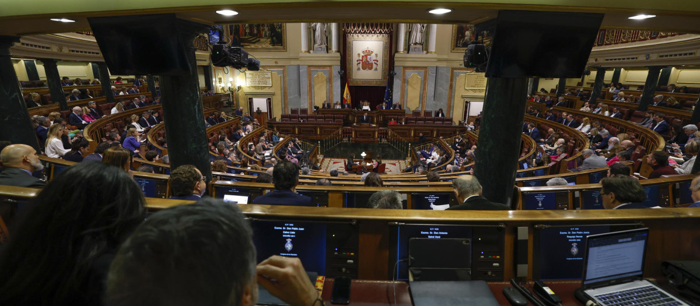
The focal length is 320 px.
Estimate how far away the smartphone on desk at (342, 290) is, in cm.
162.1
